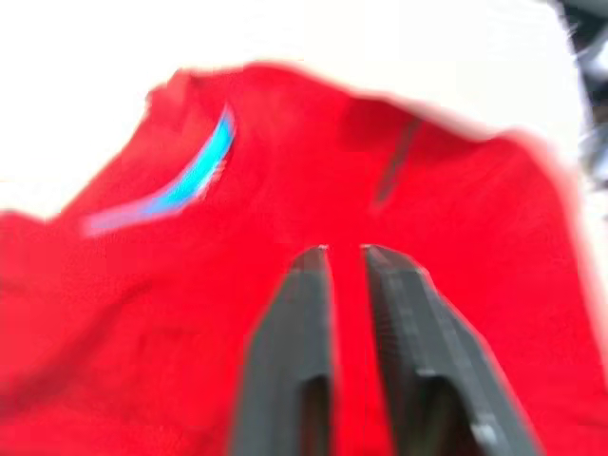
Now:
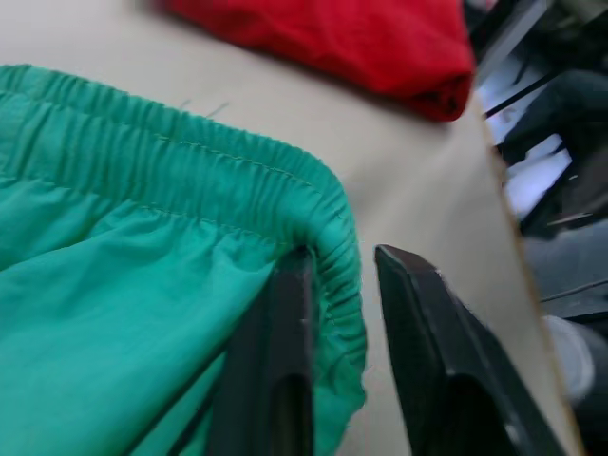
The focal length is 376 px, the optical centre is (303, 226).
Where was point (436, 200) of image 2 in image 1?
hidden
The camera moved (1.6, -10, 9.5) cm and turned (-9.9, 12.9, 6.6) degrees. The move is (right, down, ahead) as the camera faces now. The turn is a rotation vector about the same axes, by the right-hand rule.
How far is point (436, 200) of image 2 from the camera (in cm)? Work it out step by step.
Match in image 1: hidden, so can't triangulate
Estimated depth: about 18.6 cm
